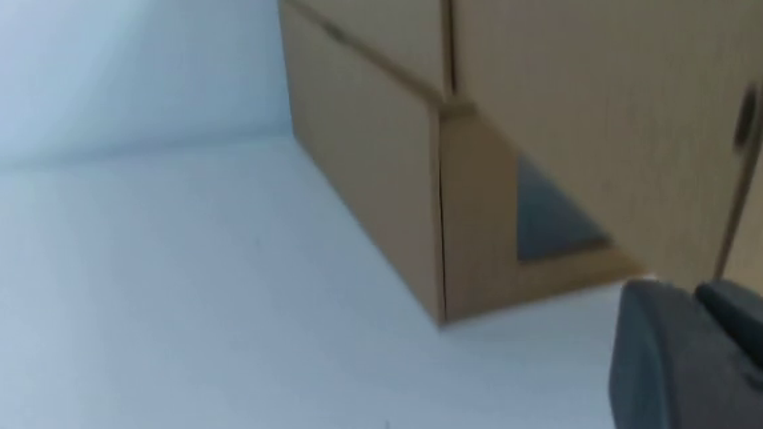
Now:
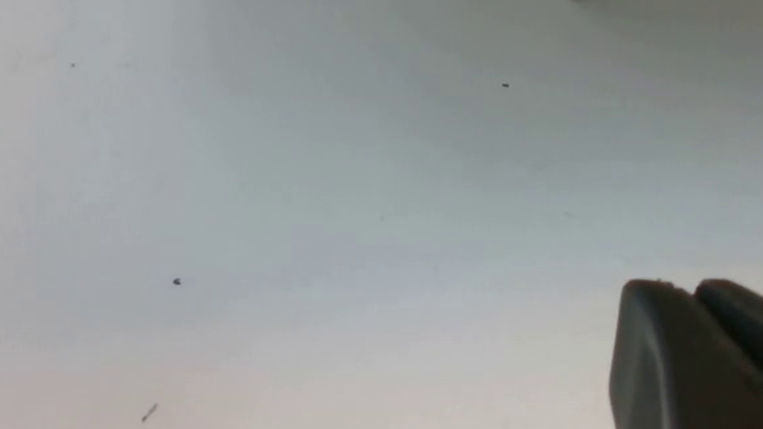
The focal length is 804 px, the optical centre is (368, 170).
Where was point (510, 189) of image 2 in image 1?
out of view
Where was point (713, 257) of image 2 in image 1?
out of view
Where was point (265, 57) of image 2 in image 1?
[140, 428]
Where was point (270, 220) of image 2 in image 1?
out of view
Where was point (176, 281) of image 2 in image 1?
out of view
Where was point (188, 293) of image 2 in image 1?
out of view
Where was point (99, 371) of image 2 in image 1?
out of view
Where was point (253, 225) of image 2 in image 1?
out of view
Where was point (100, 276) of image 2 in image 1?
out of view
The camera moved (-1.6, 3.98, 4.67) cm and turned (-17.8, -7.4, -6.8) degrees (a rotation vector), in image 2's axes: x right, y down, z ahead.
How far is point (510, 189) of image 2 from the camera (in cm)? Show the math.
In image 1: out of view, so can't triangulate
Estimated depth ≈ 31.3 cm
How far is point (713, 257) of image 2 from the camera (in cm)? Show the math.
In image 1: out of view, so can't triangulate
Estimated depth ≈ 28.5 cm
